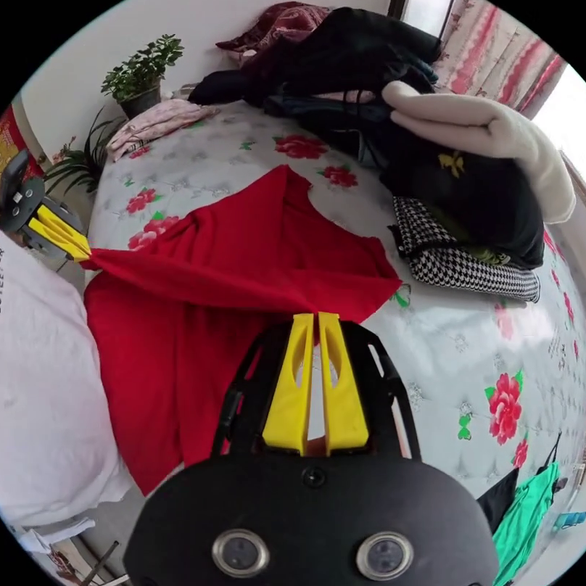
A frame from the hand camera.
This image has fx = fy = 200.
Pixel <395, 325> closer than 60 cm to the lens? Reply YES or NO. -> YES
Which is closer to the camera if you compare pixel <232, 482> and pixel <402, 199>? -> pixel <232, 482>
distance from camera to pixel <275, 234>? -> 30.1 cm
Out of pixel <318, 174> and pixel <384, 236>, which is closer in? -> pixel <384, 236>
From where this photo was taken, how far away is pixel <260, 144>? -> 44.6 cm
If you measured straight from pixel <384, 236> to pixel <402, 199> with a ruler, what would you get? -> 8.6 cm
